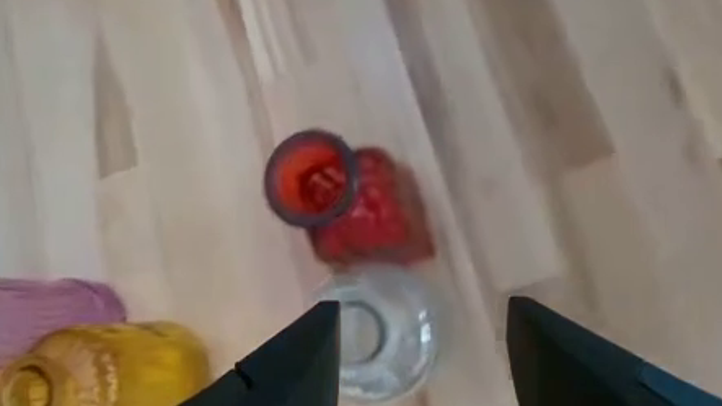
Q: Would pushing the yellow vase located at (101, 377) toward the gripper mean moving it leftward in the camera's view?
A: No.
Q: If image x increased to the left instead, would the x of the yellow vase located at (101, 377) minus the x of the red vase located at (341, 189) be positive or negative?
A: Positive.
